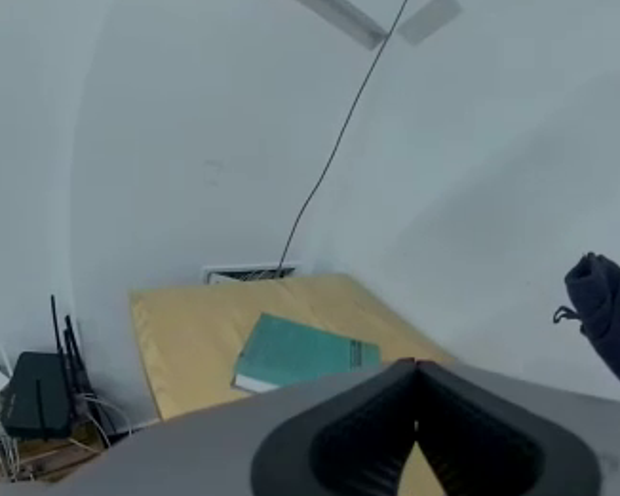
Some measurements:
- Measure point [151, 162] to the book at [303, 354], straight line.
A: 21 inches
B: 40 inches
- A: 21 inches
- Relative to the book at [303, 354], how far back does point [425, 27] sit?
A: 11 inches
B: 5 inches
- B: 5 inches
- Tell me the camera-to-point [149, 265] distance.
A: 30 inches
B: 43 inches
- A: 30 inches
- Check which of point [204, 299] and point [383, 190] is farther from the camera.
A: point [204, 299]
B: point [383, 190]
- B: point [383, 190]
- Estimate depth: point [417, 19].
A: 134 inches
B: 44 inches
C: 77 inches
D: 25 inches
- D: 25 inches
